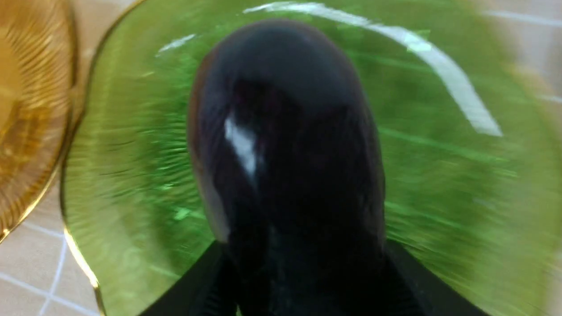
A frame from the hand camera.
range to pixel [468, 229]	21.4 centimeters
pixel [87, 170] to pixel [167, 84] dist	6.7 centimeters
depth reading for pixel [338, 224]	9.1 centimeters
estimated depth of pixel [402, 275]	9.1 centimeters
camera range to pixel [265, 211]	8.5 centimeters
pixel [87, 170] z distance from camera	23.5 centimeters
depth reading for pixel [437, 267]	21.9 centimeters
